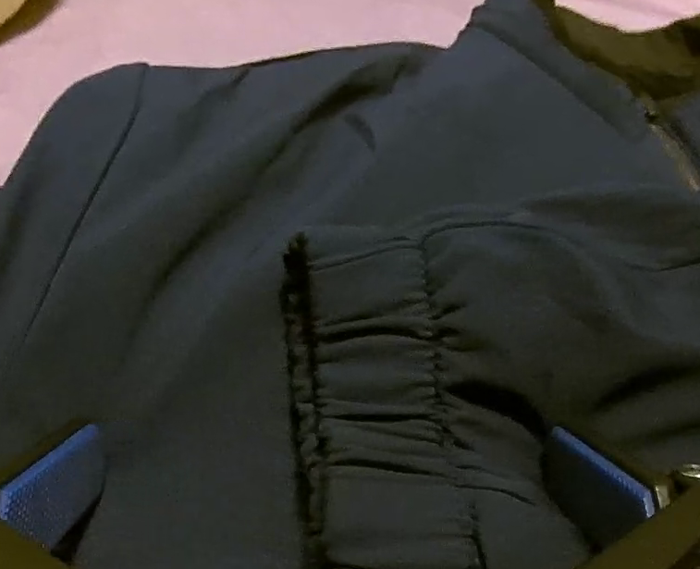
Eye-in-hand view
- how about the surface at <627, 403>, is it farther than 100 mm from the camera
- yep
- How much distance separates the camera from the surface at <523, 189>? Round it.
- 21 cm or so.
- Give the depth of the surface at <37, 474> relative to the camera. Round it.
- The surface at <37, 474> sits about 10 cm away.
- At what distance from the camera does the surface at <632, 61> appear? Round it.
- It's about 30 cm away.
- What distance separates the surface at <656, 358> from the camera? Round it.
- About 15 cm from the camera.
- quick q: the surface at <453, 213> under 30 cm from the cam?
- yep
